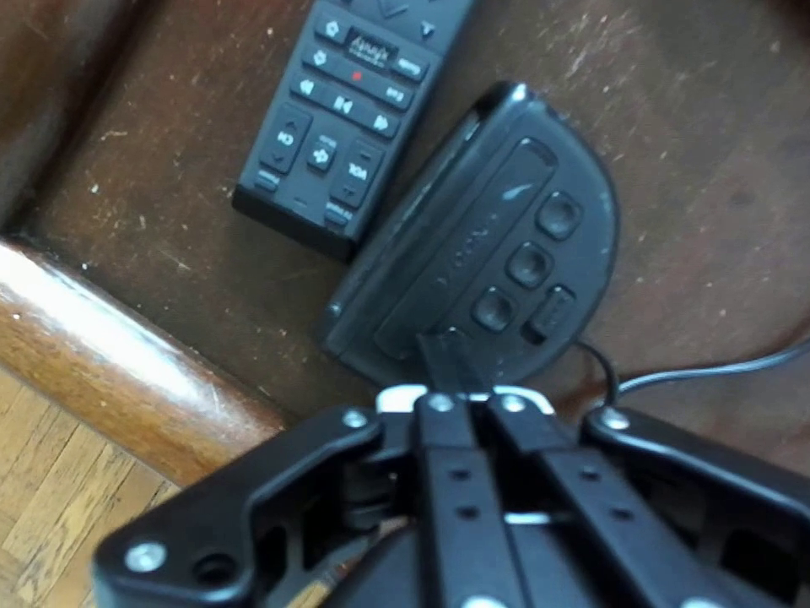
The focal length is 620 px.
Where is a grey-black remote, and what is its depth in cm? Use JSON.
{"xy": [337, 118], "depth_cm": 19.1}
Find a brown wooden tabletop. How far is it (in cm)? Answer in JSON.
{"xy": [161, 279], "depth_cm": 22.1}
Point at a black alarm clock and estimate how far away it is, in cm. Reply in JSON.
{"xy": [553, 279], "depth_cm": 17.0}
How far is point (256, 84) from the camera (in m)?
0.21
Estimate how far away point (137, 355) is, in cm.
20.9
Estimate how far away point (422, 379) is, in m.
0.15
